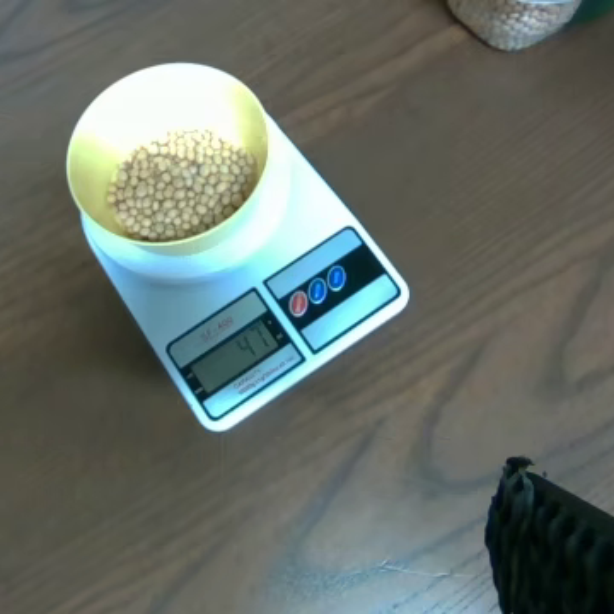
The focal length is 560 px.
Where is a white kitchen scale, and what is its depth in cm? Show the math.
Position in the image: (144, 306)
Opposite edges: (144, 333), (341, 201)
Size in pixels = √((341 - 144)² + (333 - 201)²) = 237 px
Actual size ≈ 15.1 cm
Depth = focal length · actual size / size in pixels = 560 · 15.1 / 237 = 35.7 cm
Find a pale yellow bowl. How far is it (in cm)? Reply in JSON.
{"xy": [89, 123], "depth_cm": 33.1}
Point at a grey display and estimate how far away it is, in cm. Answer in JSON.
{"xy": [236, 352], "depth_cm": 33.8}
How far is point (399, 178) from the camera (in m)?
0.383
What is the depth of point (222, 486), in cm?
33.1
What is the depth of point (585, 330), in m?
0.335
